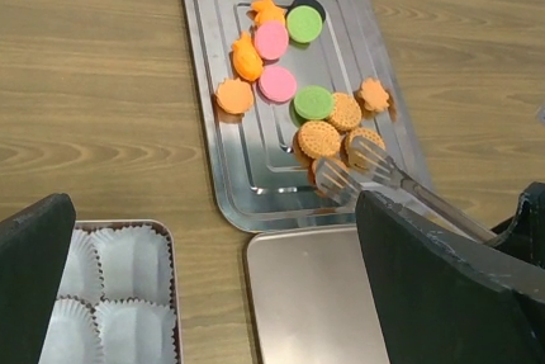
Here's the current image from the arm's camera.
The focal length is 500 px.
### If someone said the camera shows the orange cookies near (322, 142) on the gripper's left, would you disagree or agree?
disagree

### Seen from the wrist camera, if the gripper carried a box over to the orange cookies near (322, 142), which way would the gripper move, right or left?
right

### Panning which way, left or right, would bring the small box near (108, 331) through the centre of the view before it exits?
left

